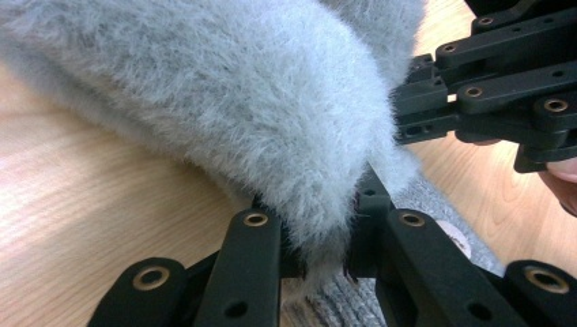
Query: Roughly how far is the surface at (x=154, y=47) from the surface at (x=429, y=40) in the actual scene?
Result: about 27.4 centimeters
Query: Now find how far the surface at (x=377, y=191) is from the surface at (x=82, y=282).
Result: about 11.7 centimeters
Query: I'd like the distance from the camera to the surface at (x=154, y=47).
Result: about 7.9 centimeters
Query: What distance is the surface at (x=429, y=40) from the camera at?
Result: about 27.7 centimeters
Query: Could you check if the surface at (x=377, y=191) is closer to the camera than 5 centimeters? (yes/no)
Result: no
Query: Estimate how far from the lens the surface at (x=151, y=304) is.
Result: about 5.0 centimeters
